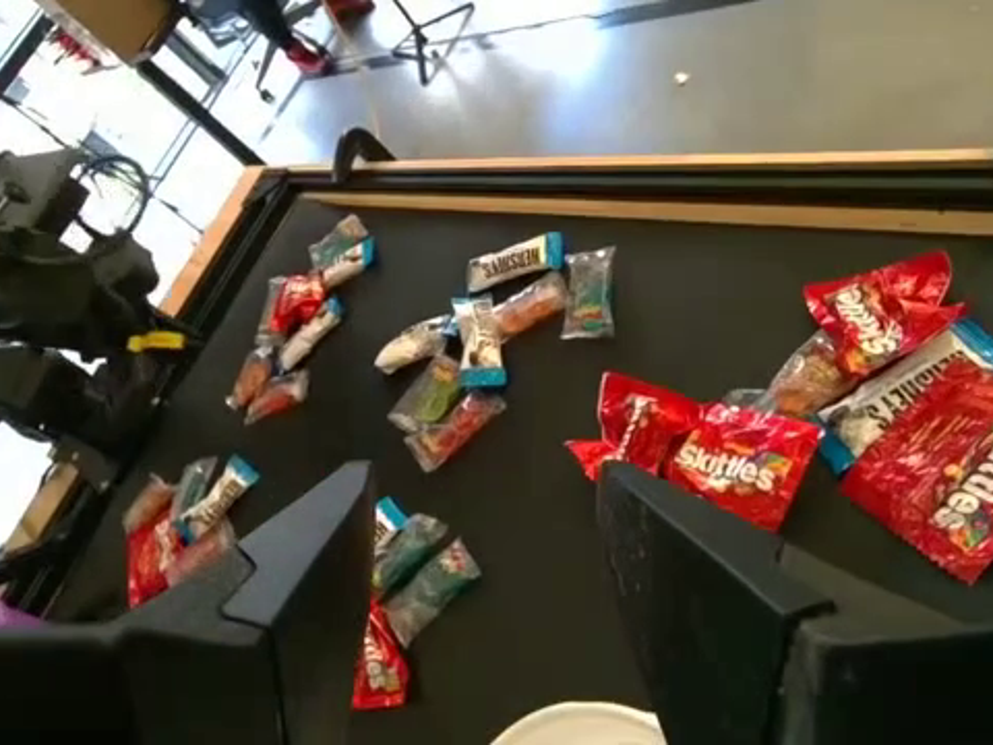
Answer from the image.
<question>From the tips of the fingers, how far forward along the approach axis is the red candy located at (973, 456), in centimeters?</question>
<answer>Approx. 16.6 centimeters.</answer>
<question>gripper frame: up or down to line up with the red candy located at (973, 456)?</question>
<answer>Move the gripper down.</answer>
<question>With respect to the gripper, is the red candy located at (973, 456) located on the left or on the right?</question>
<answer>I'm going with right.</answer>
